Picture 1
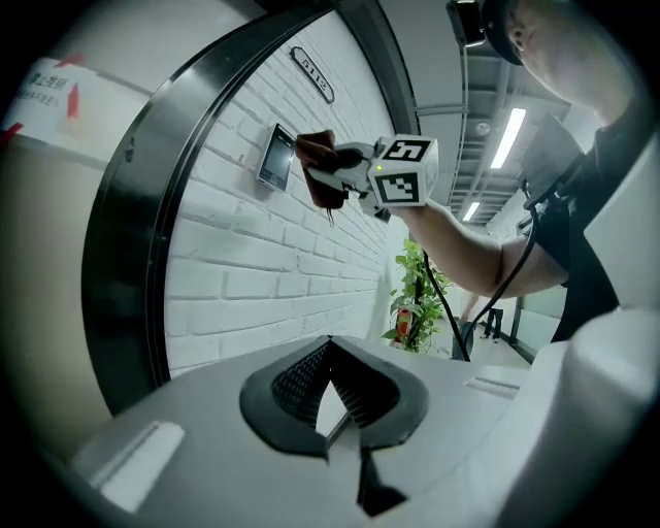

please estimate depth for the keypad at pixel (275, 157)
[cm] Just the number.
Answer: 28.7
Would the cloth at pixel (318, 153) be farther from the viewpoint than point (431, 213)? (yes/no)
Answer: No
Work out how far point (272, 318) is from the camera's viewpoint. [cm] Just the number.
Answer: 35.5
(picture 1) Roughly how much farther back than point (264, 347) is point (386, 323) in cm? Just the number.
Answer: 133.6
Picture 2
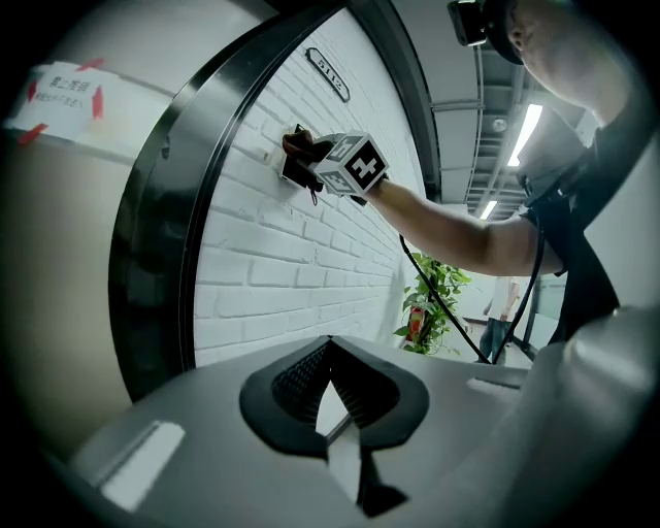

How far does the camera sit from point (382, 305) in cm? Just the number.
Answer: 106.1
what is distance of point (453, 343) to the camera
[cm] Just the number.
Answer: 234.0
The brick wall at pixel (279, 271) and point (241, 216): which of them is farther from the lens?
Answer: brick wall at pixel (279, 271)
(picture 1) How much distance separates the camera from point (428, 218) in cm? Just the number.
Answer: 23.1
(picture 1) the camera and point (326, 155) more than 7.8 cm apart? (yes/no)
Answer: Yes
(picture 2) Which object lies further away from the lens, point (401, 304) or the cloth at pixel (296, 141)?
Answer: point (401, 304)
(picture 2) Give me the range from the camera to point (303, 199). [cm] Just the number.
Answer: 38.5
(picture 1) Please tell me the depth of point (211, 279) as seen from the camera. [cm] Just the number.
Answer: 23.3
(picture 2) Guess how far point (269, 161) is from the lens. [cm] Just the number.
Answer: 29.1
